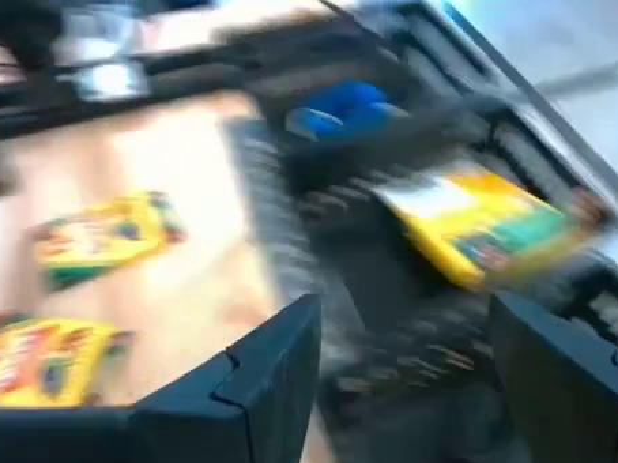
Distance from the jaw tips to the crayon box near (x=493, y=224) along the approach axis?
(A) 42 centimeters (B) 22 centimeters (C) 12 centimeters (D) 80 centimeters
C
